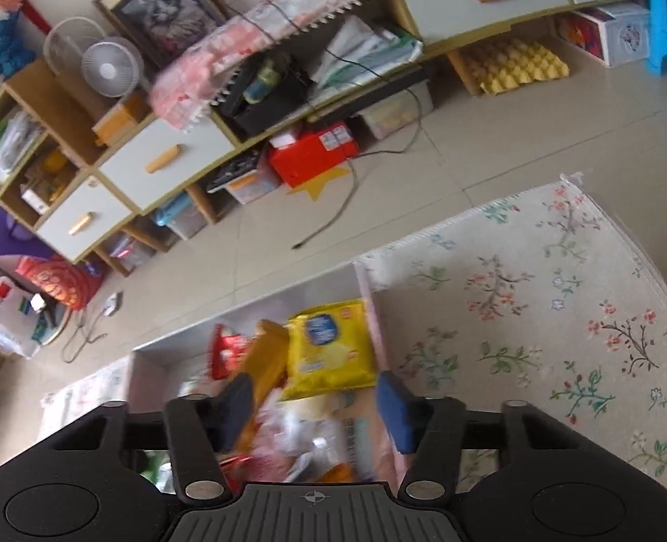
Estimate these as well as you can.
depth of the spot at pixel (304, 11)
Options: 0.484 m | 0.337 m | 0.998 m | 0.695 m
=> 0.695 m
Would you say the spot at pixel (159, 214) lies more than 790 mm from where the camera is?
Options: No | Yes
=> Yes
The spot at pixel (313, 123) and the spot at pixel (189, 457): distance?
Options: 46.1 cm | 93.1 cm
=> 93.1 cm
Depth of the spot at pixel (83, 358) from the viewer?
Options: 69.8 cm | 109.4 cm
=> 109.4 cm
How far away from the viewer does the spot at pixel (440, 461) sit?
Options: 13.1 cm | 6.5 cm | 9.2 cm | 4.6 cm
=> 6.5 cm
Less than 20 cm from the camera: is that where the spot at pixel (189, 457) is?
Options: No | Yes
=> Yes
